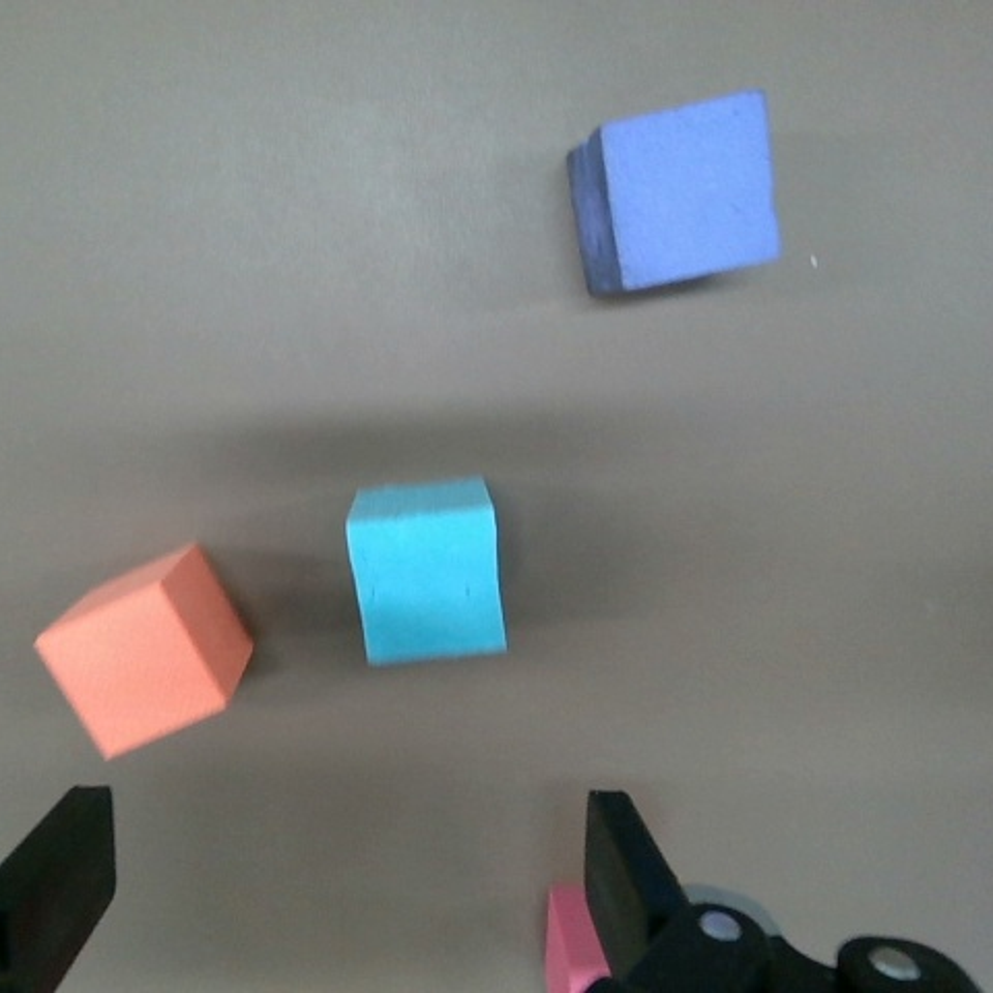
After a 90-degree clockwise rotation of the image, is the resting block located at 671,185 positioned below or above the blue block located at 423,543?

Below.

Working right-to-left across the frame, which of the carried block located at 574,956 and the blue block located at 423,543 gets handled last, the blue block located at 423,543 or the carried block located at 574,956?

The blue block.

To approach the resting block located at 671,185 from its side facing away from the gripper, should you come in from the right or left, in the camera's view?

Right.

